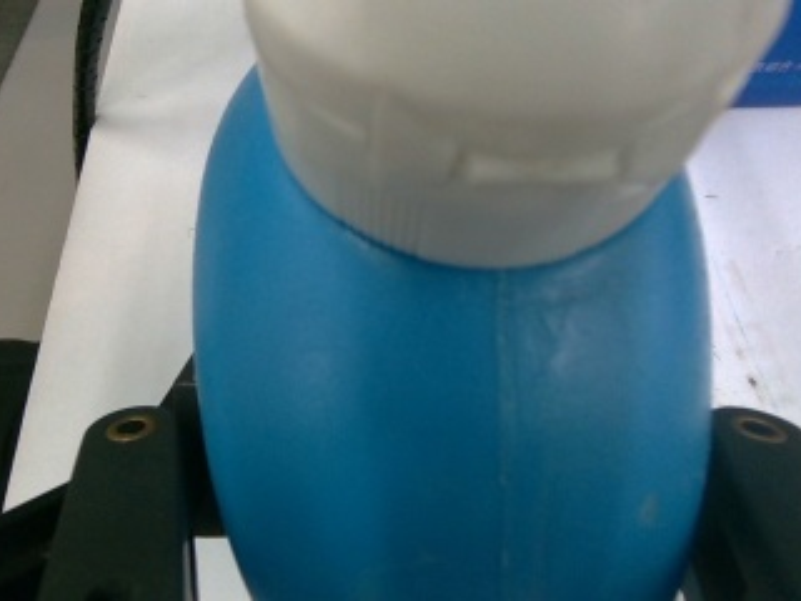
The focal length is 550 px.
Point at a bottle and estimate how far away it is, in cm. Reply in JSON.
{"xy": [451, 299], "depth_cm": 5.9}
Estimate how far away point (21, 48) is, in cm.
160.4
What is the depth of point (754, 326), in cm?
22.8
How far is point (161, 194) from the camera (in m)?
0.263
